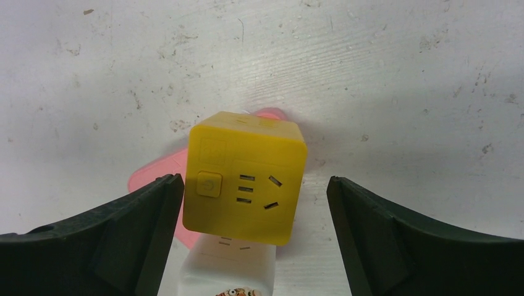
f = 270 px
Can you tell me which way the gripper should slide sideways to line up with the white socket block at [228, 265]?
left
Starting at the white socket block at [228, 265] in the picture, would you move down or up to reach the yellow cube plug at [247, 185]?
up
